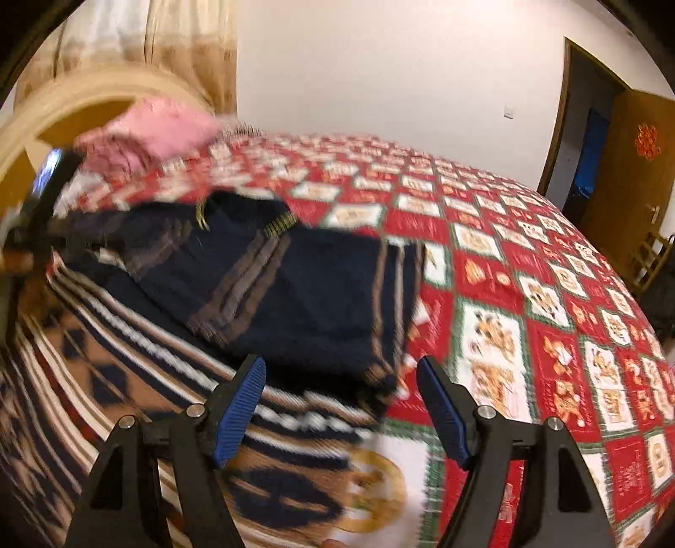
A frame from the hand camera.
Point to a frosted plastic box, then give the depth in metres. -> No frosted plastic box in view, so I can't say.
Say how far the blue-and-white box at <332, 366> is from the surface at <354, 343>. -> I don't see any blue-and-white box in this image.
